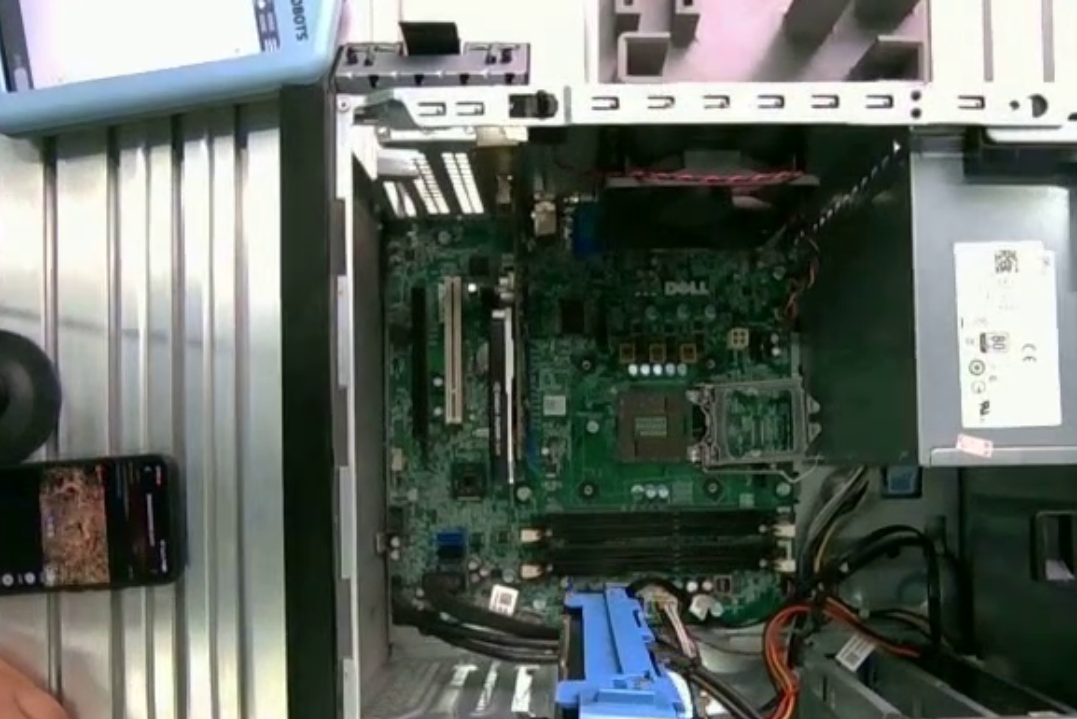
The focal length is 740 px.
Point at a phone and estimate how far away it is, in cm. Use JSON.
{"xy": [90, 523], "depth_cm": 44.3}
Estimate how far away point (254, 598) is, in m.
0.456
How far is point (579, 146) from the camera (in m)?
0.308
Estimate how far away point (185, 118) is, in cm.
46.0
